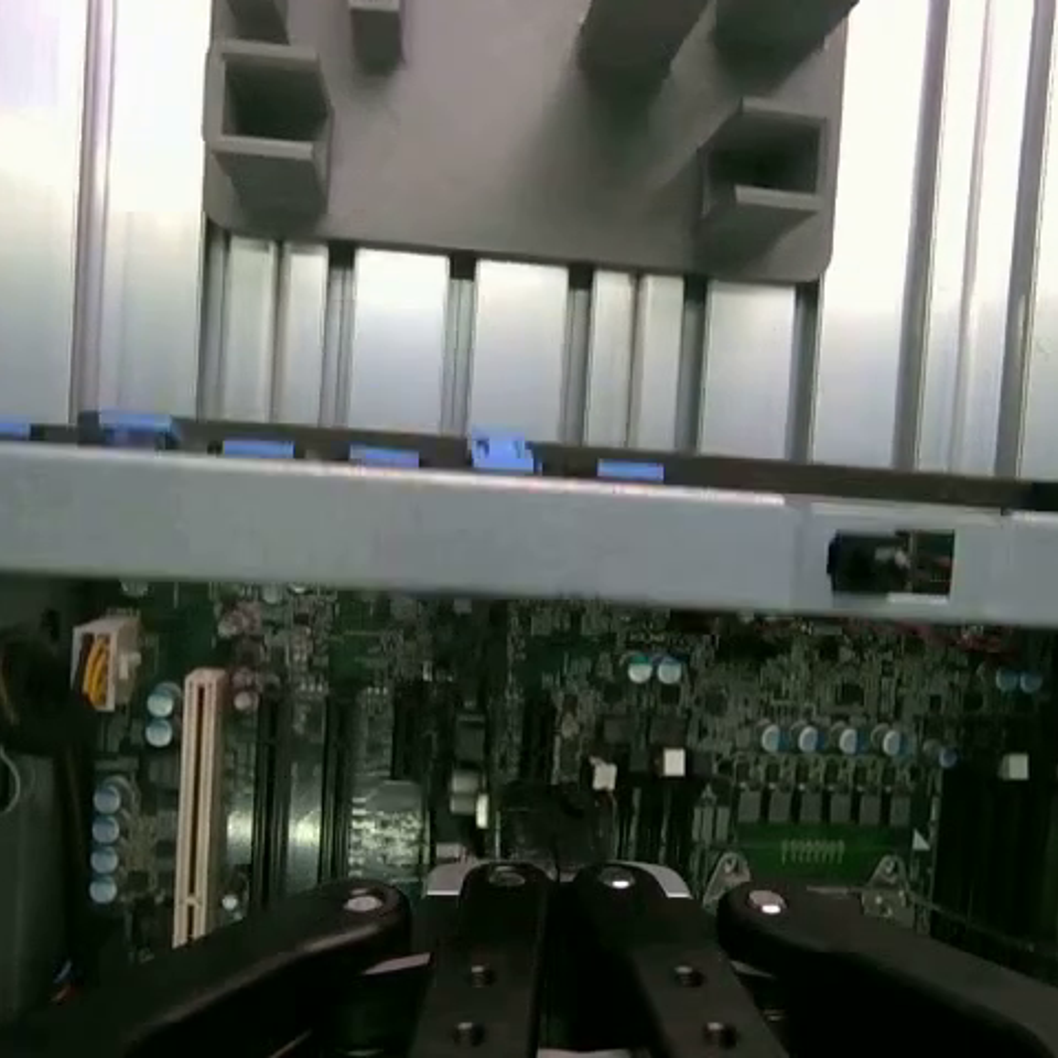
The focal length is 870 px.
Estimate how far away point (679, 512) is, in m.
0.124
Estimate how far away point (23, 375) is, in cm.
27.5
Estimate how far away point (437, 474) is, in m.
0.121
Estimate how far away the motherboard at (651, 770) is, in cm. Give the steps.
Actual span: about 28.9 cm
Opposite edges: (95, 770), (1019, 770)
Span in pixels = 1019 - 95 = 924 px
Depth = focal length * actual span / span in pixels = 870 * 28.9 / 924 = 27.2 cm
